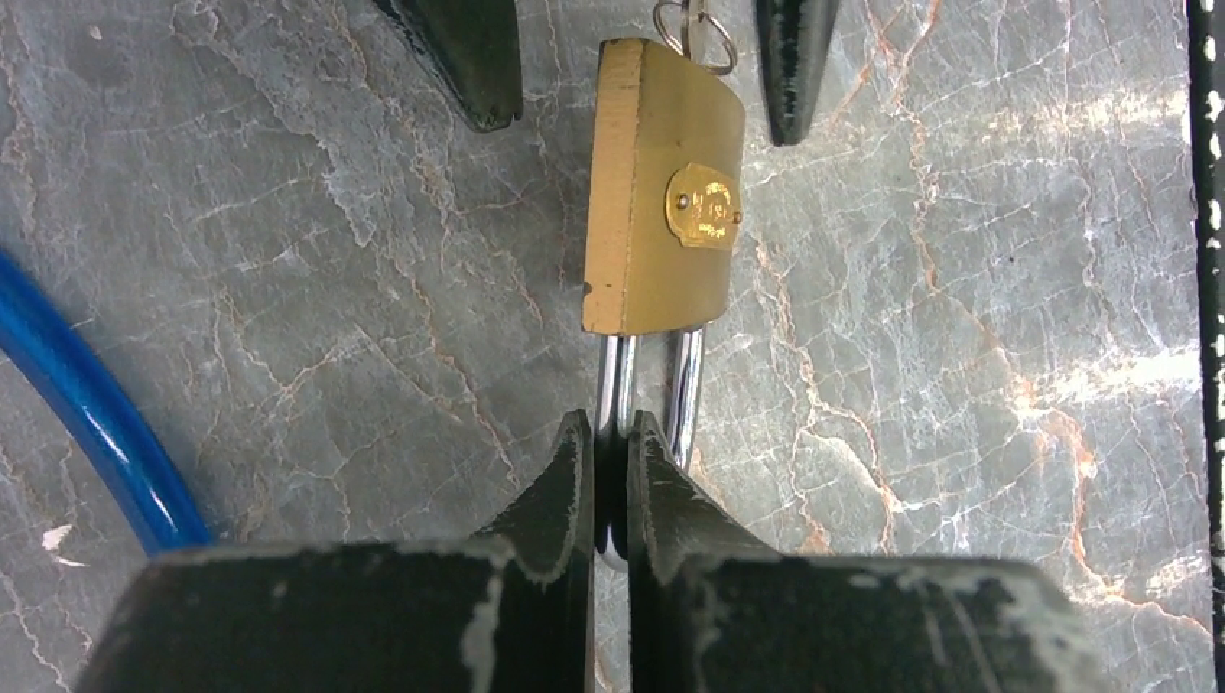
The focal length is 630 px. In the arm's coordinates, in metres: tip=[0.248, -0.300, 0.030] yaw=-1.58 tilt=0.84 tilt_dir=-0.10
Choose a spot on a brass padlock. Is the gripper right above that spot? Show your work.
Brass padlock: at (665, 215)
Going straight down, the gripper lands at: (607, 412)
Gap right in the picture ≈ 0.007 m
Gap up in the picture ≈ 0.044 m
Picture right, in the arm's axes = (cos(yaw), sin(yaw)) = (cos(-1.58), sin(-1.58)) = (-0.009, -1.000)
Picture up, in the arm's axes = (-sin(yaw), cos(yaw)) = (1.000, -0.009)
Move = gap right × picture right + gap up × picture up = 0.007 × (-0.009, -1.000) + 0.044 × (1.000, -0.009) = (0.044, -0.007) m
Goal = tip + move = (0.248, -0.300) + (0.044, -0.007) = (0.292, -0.307) m
Distance to move = √(0.044² + (-0.007)²) = 0.045 m
Lined up (within 0.02 m)? 0.045 ≥ 0.02, so no
